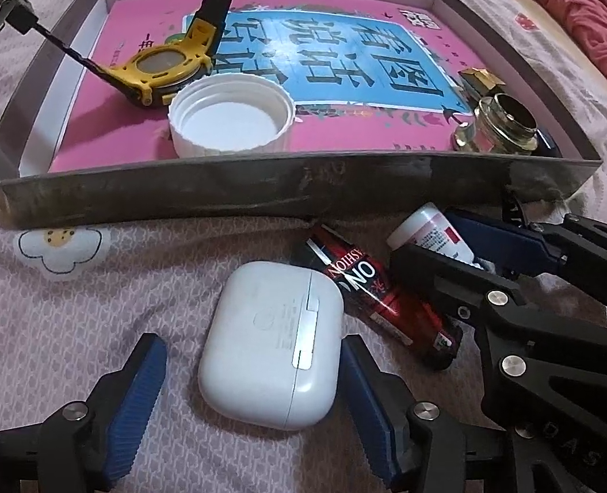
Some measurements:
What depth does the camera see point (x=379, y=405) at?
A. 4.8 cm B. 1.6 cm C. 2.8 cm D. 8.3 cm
D
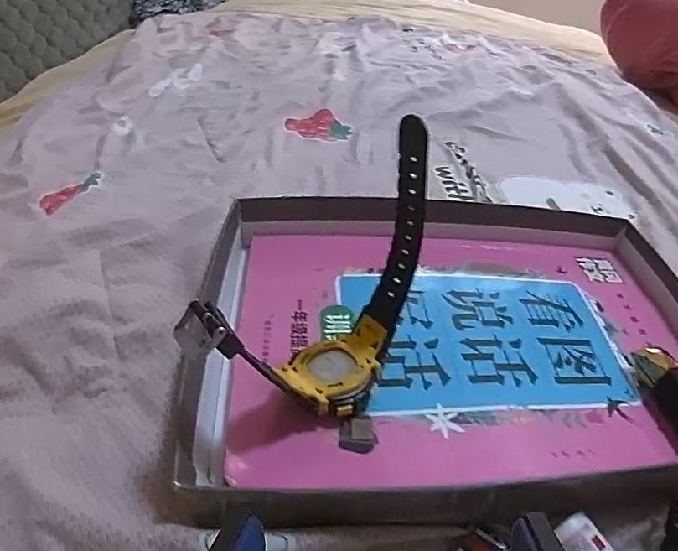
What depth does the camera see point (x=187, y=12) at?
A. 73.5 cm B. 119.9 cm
B
